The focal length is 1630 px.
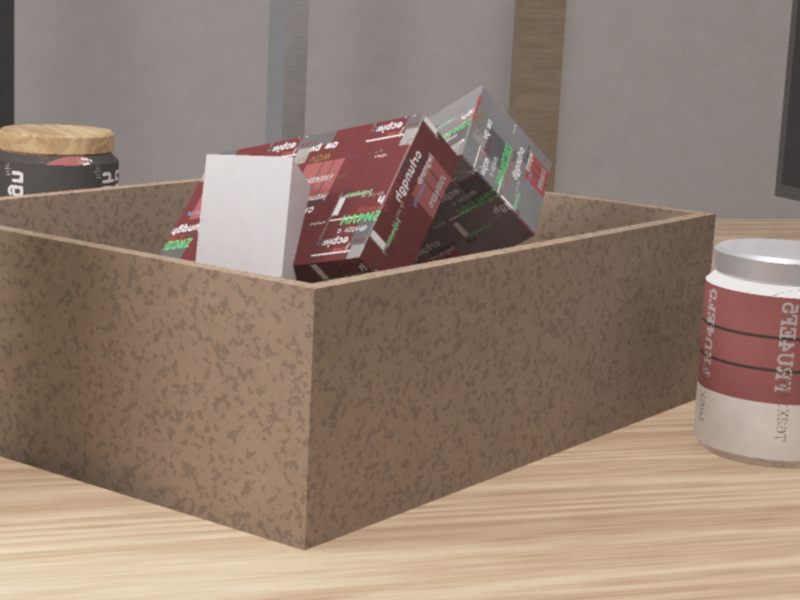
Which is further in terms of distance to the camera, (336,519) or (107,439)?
(107,439)

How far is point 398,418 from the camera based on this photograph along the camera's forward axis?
2.558ft

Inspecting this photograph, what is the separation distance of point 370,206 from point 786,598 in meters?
0.299

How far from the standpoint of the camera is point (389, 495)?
2.570 feet

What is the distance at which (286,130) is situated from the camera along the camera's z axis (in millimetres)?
2801

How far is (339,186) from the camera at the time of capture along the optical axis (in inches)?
35.09

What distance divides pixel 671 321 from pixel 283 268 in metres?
0.278

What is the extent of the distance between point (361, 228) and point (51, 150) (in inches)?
13.32

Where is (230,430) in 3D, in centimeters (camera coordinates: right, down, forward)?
(-7.8, 6.0, 75.3)

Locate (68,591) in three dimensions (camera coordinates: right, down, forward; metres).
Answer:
(-0.137, 0.120, 0.673)

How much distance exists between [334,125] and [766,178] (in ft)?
3.447

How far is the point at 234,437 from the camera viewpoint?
0.752m

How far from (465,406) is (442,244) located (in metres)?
0.169

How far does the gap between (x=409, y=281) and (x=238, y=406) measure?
100 mm

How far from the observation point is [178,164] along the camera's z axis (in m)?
3.648

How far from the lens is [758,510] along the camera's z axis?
82.6 centimetres

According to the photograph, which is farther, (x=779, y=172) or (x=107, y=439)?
(x=779, y=172)

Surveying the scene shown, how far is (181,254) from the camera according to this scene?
37.12 inches

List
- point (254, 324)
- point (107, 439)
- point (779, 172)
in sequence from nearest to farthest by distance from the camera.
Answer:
point (254, 324) → point (107, 439) → point (779, 172)

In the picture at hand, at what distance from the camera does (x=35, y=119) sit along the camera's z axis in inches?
140.70

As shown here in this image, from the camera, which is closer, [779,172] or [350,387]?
[350,387]

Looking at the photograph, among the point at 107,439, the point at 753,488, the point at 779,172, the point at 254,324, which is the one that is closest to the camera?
the point at 254,324

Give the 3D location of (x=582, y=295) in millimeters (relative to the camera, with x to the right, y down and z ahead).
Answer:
(101, -2, 907)
